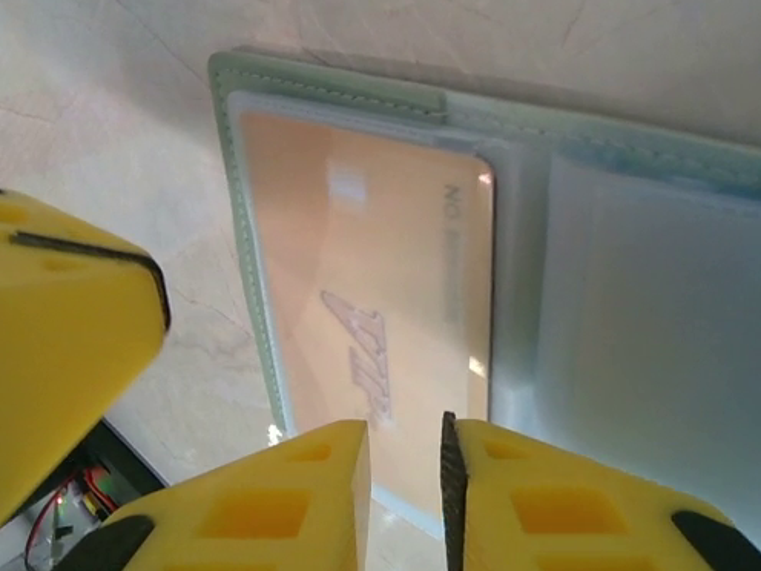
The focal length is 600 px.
Which direction, up or down in its own view, must the hand go to point right at the card holder seen at x=329, y=83? up
if the hand moves 0.08 m straight ahead, does it still fall short of the card holder seen at x=329, y=83
Reply YES or NO. NO
I want to know the distance between the gripper fingertips and the orange card seen at x=359, y=267. [m] Roughly is fine. Number only. 0.04
Camera view: the card holder seen at x=329, y=83 left or right of the gripper? left
